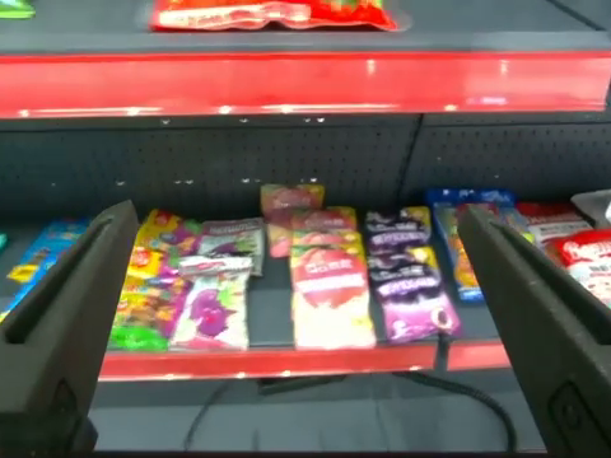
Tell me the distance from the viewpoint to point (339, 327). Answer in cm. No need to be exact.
around 60 cm
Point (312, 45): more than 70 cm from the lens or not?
no
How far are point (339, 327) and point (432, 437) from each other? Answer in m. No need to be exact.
around 0.48 m
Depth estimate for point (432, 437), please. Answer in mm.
around 901 mm
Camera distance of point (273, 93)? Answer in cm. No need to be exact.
around 29 cm
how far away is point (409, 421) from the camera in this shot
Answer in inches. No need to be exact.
around 36 in
